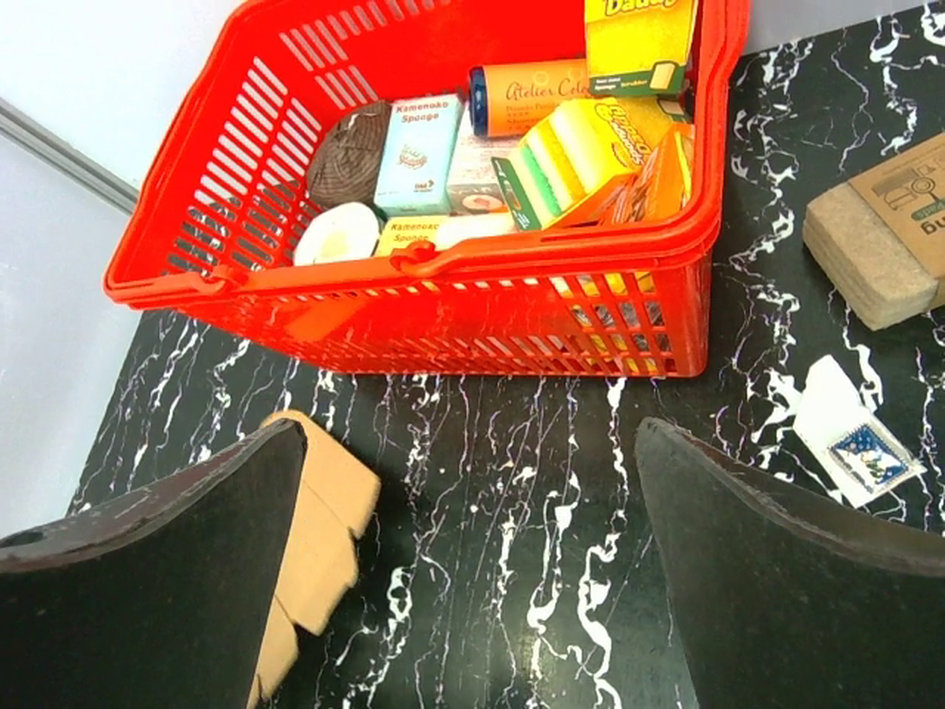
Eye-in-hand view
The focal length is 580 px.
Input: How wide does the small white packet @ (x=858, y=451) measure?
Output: About 0.046 meters.
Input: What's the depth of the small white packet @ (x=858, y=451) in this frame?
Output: 0.379 meters from the camera.
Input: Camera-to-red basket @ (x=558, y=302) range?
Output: Looks like 0.344 meters.
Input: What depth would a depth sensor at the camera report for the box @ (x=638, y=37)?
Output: The camera is 0.403 meters from the box @ (x=638, y=37).
